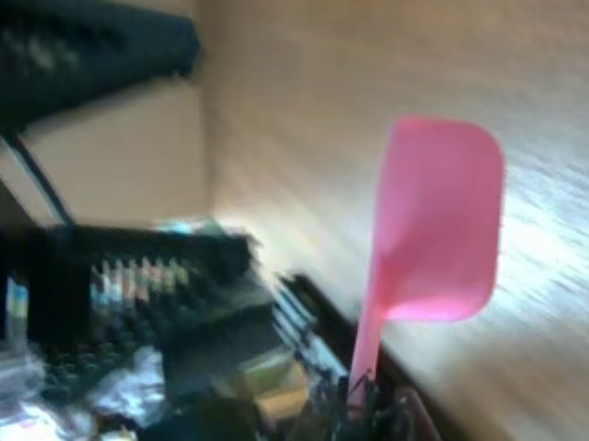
Input: Need depth of the spot at <571, 112> from the camera.
A: 13 cm
B: 23 cm
Output: B
Input: At what distance from the camera does the spot at <527, 53> appear?
A: 13 cm
B: 46 cm
C: 25 cm
D: 86 cm
Output: C
Input: What's the range from the camera to the spot at <557, 199>?
A: 14 cm
B: 25 cm
C: 43 cm
Output: B
Input: What's the range from the camera to the spot at <268, 274>?
A: 147 cm
B: 68 cm
Output: B
